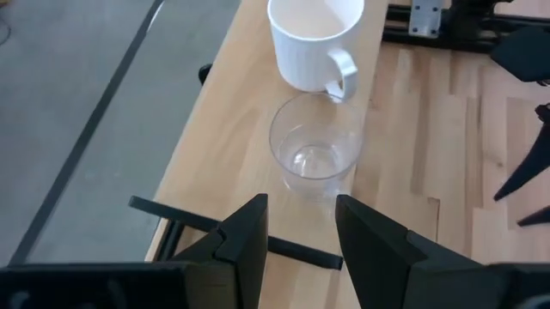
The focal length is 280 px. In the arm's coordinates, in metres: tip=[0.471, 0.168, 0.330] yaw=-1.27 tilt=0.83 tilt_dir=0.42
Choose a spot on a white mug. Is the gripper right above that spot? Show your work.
White mug: pixel (313, 40)
Going straight down, the gripper lands at: (311, 255)
Gap right in the image ≈ 0.012 m
Gap up in the image ≈ 0.161 m
Image right, in the arm's axes = (cos(yaw), sin(yaw)) = (cos(-1.27), sin(-1.27)) = (0.296, -0.955)
Image up, in the arm's axes = (-sin(yaw), cos(yaw)) = (0.955, 0.296)
Move = gap right * image right + gap up * image up = 0.012 * (0.296, -0.955) + 0.161 * (0.955, 0.296) = (0.157, 0.036) m
New position = tip + move = (0.471, 0.168) + (0.157, 0.036) = (0.628, 0.204) m
Length of the move = sqrt(0.157^2 + 0.036^2) = 0.161 m
Lined up (within 0.02 m)? 0.161 >= 0.02, so no
